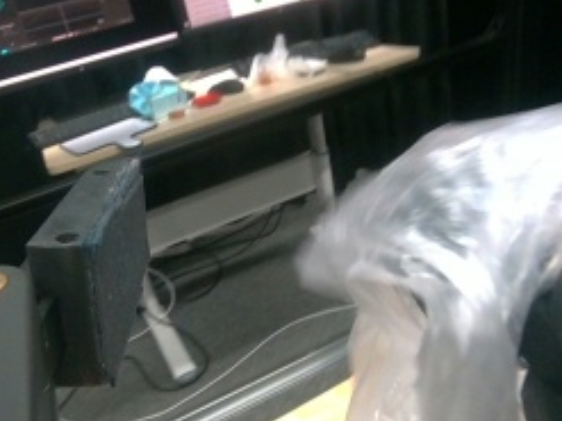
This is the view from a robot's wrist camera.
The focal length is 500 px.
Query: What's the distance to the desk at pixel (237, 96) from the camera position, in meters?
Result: 1.26 meters
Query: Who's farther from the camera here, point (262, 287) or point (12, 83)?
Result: point (262, 287)
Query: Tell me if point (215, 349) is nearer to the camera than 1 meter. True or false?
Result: false
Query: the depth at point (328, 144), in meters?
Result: 2.29 meters
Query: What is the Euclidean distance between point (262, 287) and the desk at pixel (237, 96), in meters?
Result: 0.78 meters
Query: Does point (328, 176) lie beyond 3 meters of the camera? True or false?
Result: false
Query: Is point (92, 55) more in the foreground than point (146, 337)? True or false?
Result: true
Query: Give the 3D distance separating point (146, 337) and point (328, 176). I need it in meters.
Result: 0.86 meters
